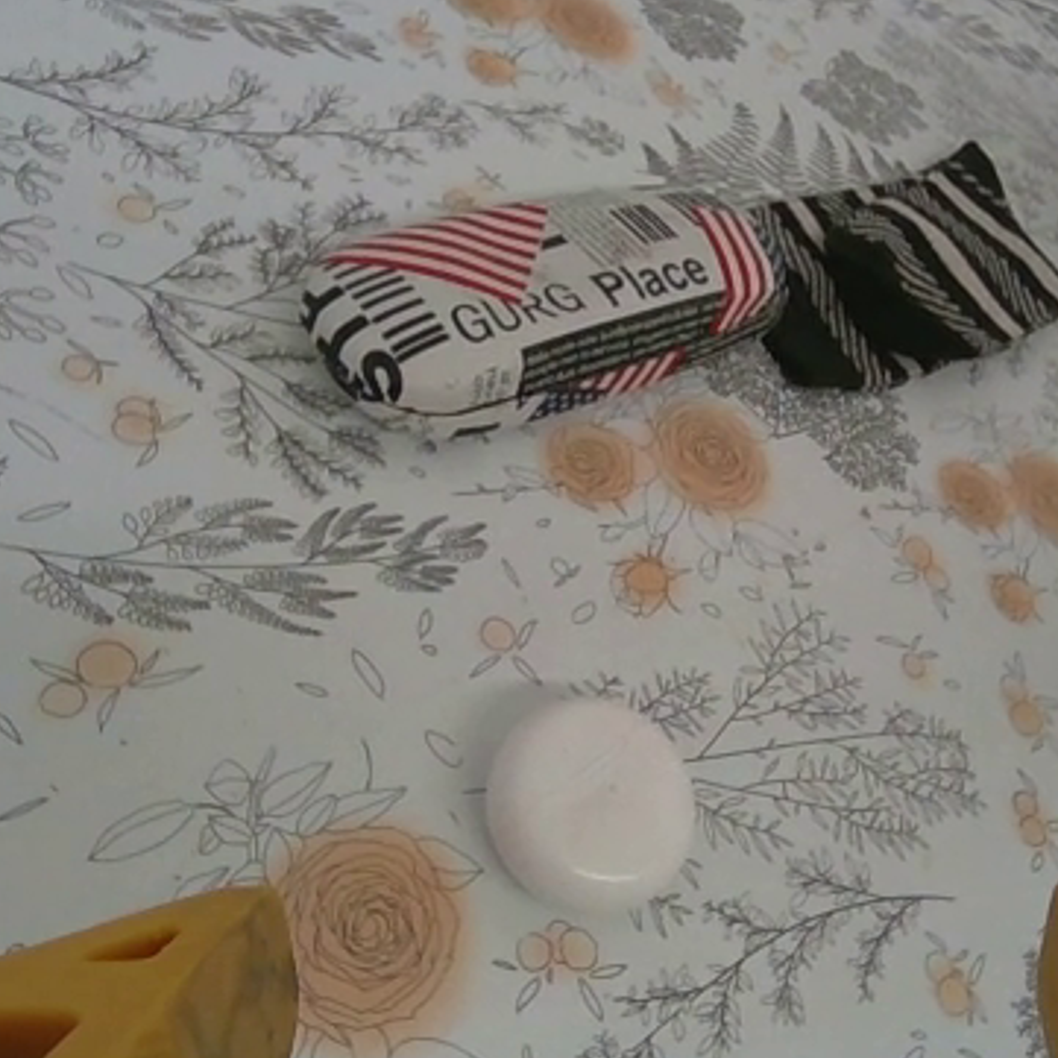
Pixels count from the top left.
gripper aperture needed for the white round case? 4.9 cm
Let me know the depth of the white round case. 25.6 cm
